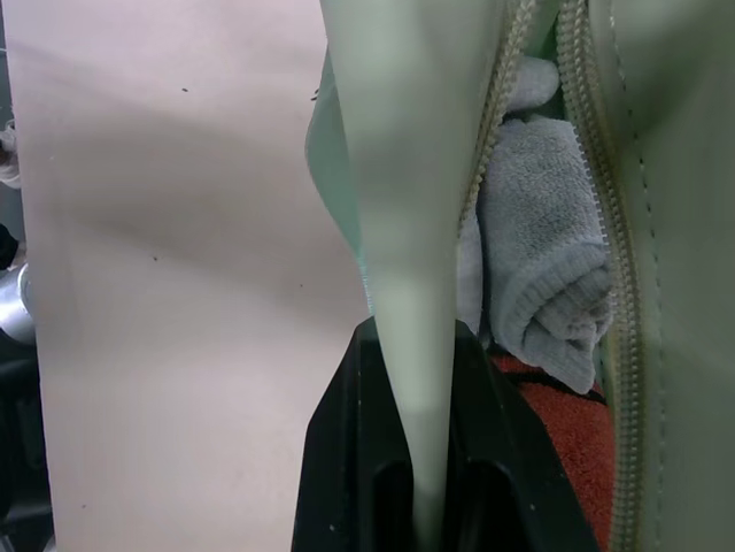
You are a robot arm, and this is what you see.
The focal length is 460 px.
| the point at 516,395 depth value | 7 centimetres |
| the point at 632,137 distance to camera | 9 centimetres |
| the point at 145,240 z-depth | 24 centimetres |
